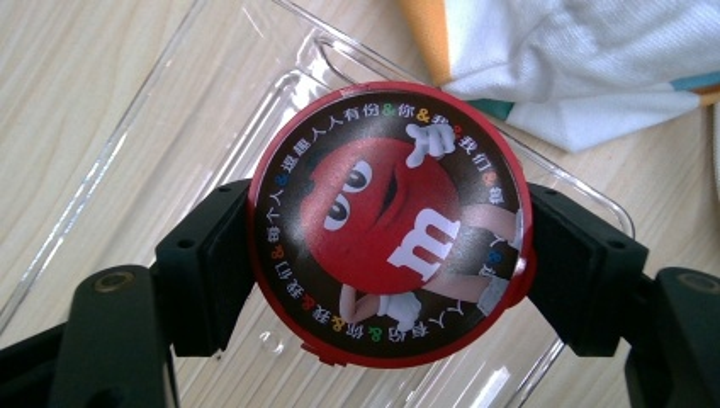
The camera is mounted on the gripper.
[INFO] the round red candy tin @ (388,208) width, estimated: 6.0 centimetres
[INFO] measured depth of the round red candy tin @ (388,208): 7.8 centimetres
